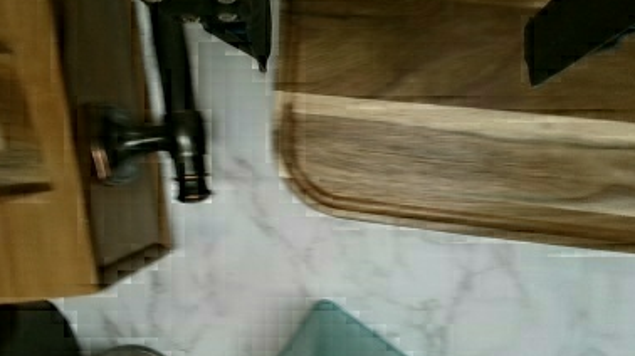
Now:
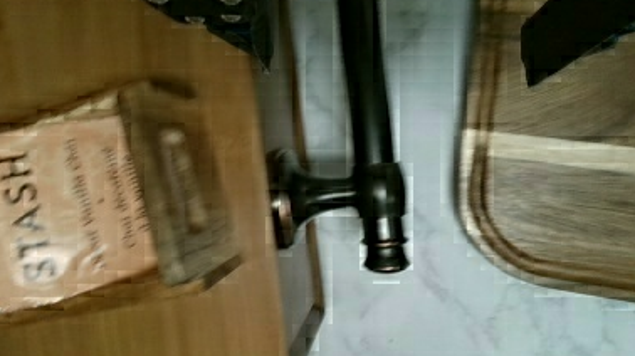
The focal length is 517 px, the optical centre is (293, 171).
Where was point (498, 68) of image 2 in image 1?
[298, 40]
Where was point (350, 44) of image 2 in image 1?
[155, 17]
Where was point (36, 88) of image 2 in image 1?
out of view
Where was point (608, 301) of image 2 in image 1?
[398, 230]
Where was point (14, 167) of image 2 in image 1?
out of view
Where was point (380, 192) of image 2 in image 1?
[181, 134]
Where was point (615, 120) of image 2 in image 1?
[388, 80]
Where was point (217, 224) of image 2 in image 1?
[20, 152]
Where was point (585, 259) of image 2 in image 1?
[372, 193]
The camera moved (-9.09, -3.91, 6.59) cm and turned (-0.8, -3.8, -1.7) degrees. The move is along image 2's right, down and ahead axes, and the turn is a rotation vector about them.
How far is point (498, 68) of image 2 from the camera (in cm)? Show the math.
In image 1: (298, 40)
Lens distortion: small
Corrected for the turn = (298, 40) rotated by (0.8, 3.8, 1.7) degrees = (336, 33)
Shift in x = 336 − 498 = -162 px
Pixels from centre = 336 − 293 = 43 px
Depth = (focal length × move right − pixels from centre × move ahead) ÷ shift = (517 × (-9.09) − 43 × 6.59) ÷ (-162) = (-4699.53 − 283.37) ÷ (-162) = -4982.9 ÷ (-162) = 30.8 cm
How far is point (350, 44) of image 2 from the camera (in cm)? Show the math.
In image 1: (155, 17)
Lens distortion: small
Corrected for the turn = (155, 17) rotated by (0.8, 3.8, 1.7) degrees = (195, 8)
Shift in x = 195 − 350 = -155 px
Pixels from centre = 195 − 293 = -98 px
Depth = (focal length × move right − pixels from centre × move ahead) ÷ shift = (517 × (-9.09) − (-98) × 6.59) ÷ (-155) = (-4699.53 − (-645.82)) ÷ (-155) = -4053.71 ÷ (-155) = 26.2 cm
